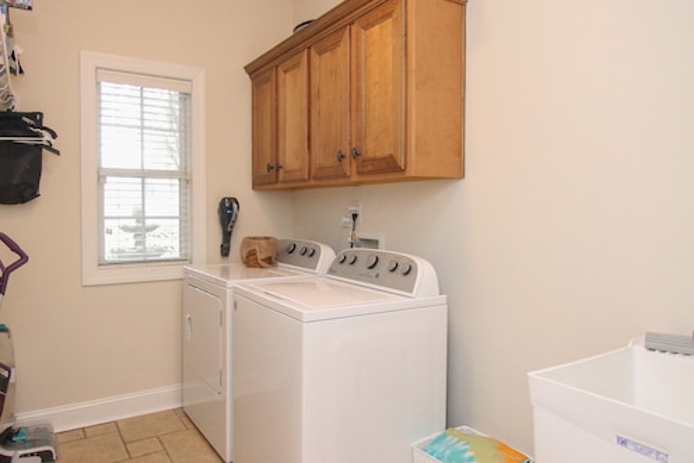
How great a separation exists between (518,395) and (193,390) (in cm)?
181

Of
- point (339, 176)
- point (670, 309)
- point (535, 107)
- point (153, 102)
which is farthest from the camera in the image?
point (153, 102)

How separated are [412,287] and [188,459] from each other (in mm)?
1499

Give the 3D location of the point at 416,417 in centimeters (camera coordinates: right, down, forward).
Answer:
(28, 77, 196)

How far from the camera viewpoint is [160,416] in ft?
9.50

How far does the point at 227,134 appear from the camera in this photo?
3212 millimetres

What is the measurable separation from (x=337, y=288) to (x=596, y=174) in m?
1.14

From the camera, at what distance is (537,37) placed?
1870 millimetres

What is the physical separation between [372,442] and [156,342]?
177 cm

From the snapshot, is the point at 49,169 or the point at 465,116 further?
the point at 49,169

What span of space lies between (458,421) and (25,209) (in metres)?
2.57

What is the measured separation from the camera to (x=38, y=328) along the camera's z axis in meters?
2.60

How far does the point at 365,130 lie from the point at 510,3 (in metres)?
0.76

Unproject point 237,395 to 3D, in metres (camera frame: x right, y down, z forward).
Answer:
(-0.52, 0.77, 2.17)

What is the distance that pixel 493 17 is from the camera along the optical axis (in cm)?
203

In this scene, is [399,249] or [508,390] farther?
[399,249]

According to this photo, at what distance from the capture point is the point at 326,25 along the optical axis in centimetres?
239

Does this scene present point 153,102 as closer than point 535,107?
No

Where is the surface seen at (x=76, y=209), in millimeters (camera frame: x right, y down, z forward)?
(-1625, -135, 2702)

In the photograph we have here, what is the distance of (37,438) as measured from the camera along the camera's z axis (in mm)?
2371

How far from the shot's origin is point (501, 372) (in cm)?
202

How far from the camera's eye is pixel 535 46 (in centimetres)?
188

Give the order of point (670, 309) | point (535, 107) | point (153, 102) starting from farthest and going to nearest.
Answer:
point (153, 102) > point (535, 107) > point (670, 309)
